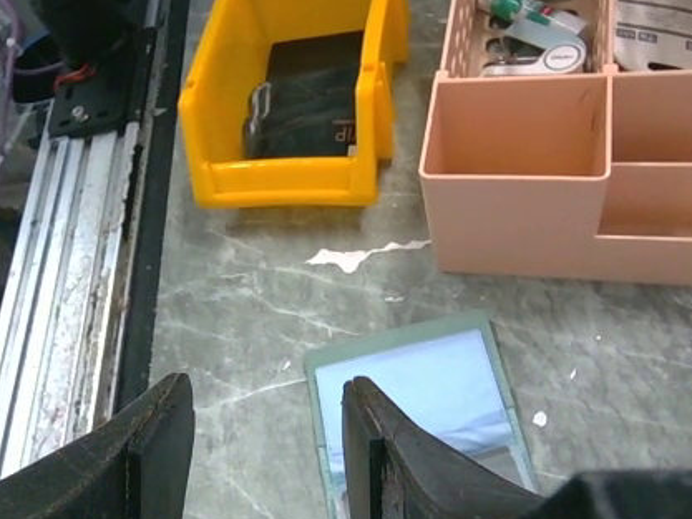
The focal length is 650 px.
Looking through the camera, the spot at <414, 194> is about 42 centimetres away.
Looking through the camera, the spot at <410, 24> is about 51 centimetres away.
Looking through the camera, the spot at <180, 164> is about 48 centimetres away.
Looking through the camera, the spot at <239, 126> is about 46 centimetres away.
Looking through the camera, the spot at <357, 57> is about 48 centimetres away.
